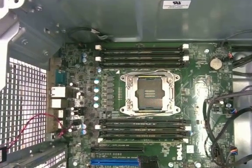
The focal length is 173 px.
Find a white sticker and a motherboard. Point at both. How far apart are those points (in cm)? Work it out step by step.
White sticker: at (176, 4), depth ≈ 19.5 cm
Motherboard: at (192, 100), depth ≈ 29.8 cm
Offset across the image ≈ 12.1 cm
Depth offset = 29.8 - 19.5 = 10.3 cm
Straight-line distance = √(offset across the image² + depth offset²) = √(12.1² + 10.3²) = 15.9 cm
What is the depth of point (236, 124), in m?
0.307
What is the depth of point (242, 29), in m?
0.258
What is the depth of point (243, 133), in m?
0.306
